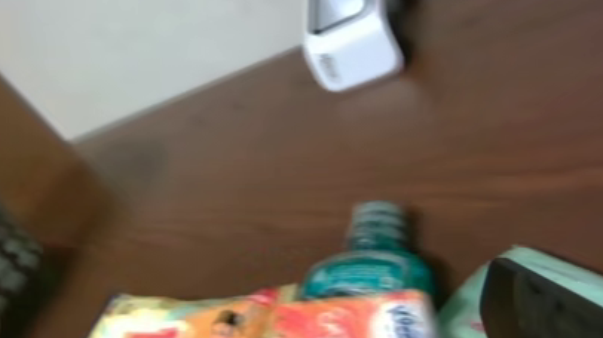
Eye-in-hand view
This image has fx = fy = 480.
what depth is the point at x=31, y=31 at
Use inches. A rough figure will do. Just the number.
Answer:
32
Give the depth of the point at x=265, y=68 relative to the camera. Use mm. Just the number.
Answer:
700
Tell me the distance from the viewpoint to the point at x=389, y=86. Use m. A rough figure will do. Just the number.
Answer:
0.48
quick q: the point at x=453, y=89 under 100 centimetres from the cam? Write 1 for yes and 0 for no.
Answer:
1
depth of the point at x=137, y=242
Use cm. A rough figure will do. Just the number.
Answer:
53
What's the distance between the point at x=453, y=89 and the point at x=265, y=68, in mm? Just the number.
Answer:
338
